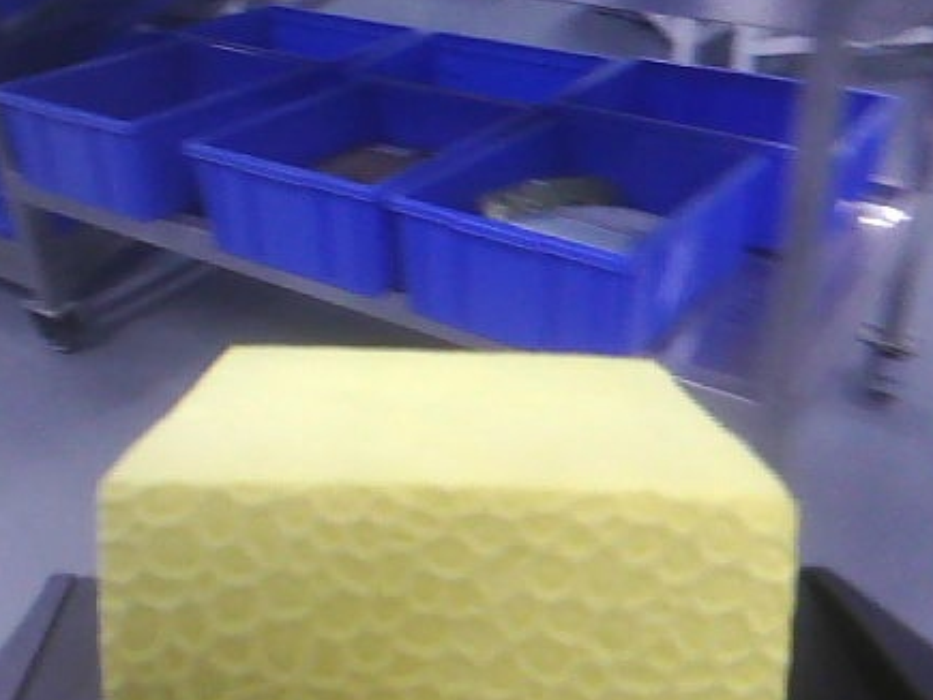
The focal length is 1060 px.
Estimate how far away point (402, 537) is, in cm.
8.2
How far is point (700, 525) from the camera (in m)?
0.083
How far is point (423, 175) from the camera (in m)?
1.463
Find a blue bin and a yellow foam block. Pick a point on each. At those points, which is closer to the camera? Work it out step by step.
Blue bin: at (513, 284), depth ≈ 136.5 cm
Yellow foam block: at (447, 610), depth ≈ 8.4 cm
Comparison: 8.4 < 136.5
Closer to the camera: yellow foam block
